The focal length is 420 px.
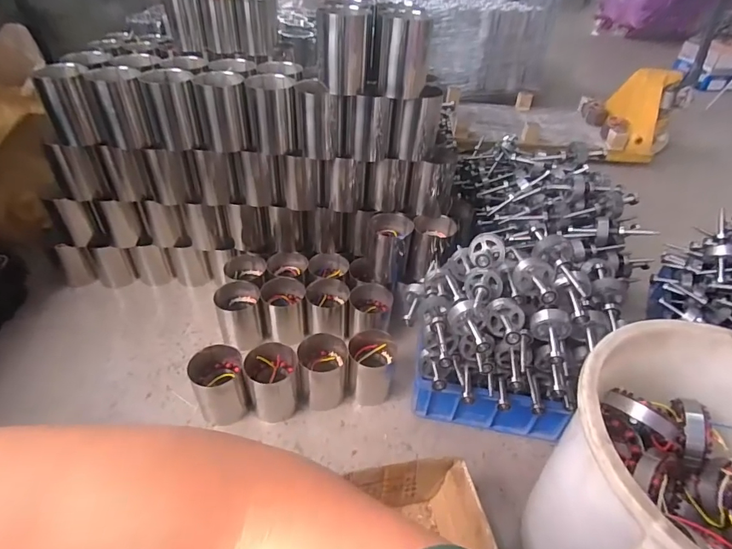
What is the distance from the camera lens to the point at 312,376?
3.235 ft

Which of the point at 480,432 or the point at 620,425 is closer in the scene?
the point at 620,425

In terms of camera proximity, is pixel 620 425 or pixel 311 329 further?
pixel 311 329

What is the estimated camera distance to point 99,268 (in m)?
1.307

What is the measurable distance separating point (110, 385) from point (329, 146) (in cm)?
83.0

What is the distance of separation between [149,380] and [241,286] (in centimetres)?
33.4

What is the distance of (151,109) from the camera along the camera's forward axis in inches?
40.60

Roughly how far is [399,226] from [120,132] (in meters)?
0.748

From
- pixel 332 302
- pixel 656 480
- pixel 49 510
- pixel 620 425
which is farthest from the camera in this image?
pixel 332 302

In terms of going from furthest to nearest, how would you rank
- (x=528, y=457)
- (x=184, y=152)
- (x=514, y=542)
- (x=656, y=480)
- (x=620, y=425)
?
(x=184, y=152)
(x=528, y=457)
(x=514, y=542)
(x=620, y=425)
(x=656, y=480)

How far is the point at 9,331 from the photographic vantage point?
1.192 metres

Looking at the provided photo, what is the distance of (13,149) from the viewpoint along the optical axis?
134.7 centimetres

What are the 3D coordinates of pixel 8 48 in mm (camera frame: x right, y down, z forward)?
(-1109, -700, 1333)

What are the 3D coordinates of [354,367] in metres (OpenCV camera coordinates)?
(-0.028, 0.227, 1.029)

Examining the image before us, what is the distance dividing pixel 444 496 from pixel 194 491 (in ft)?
2.515

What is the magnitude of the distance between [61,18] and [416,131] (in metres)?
1.615

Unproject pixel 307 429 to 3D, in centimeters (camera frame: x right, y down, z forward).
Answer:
(-14.0, 37.5, 101.2)

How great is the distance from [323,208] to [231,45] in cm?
50.1

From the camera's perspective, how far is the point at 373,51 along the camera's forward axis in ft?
3.191

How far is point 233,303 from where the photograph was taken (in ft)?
3.872

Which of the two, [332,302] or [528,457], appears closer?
[528,457]

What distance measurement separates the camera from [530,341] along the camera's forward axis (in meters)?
0.880

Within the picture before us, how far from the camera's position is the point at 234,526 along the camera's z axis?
205mm
